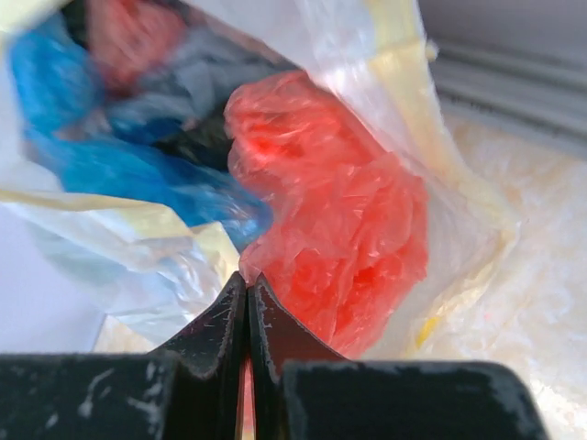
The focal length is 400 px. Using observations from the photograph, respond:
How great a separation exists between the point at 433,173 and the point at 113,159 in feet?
0.724

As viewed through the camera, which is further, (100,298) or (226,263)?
(100,298)

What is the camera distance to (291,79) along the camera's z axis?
9.98 inches

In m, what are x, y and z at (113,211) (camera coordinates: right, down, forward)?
(-0.094, -0.005, 0.198)

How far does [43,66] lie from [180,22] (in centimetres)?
10.3

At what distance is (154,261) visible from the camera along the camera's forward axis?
0.236 meters

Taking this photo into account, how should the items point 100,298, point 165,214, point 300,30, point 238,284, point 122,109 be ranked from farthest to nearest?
1. point 122,109
2. point 100,298
3. point 300,30
4. point 165,214
5. point 238,284

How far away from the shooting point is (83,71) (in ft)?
0.941

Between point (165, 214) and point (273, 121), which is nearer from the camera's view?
point (165, 214)

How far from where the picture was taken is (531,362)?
29.1 centimetres

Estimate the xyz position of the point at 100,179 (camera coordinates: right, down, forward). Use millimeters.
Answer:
(-133, -28, 262)

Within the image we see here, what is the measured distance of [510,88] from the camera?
0.322m

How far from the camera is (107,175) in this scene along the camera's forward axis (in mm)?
265

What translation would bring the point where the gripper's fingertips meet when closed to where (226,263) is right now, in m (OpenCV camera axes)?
(-0.027, 0.007, 0.107)

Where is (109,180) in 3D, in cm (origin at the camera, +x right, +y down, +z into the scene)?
(-12.8, -2.8, 26.5)

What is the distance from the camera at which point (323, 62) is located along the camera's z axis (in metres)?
0.243

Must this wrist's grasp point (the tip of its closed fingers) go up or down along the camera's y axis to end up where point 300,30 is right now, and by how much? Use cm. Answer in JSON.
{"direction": "up", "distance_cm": 13.3}

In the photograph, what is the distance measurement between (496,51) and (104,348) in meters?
0.697

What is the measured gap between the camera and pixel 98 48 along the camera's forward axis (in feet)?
0.950

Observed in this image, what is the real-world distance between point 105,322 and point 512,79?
681mm

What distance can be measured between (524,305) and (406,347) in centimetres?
8.8

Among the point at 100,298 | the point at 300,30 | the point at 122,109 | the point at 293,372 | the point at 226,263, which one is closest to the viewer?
the point at 293,372

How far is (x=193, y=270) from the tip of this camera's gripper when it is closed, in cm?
11.5

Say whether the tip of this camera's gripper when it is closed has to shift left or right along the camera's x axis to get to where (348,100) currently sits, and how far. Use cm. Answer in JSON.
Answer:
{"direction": "right", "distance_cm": 5.1}

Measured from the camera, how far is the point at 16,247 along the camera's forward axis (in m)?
0.545

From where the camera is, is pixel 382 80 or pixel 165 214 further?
pixel 382 80

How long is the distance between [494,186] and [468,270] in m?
0.069
